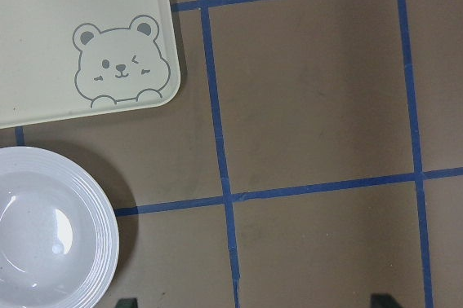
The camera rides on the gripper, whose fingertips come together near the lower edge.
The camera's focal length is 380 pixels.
On which side, left or right, of the fingers is the tray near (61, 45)?
=> Left
How far forward until the jaws are level with the tray? Use metres.
=> Approximately 0.318 m
Up or down, and how much, to bring the fingers in line with the tray in the wrist camera picture? Use metres.
=> 0.172 m up
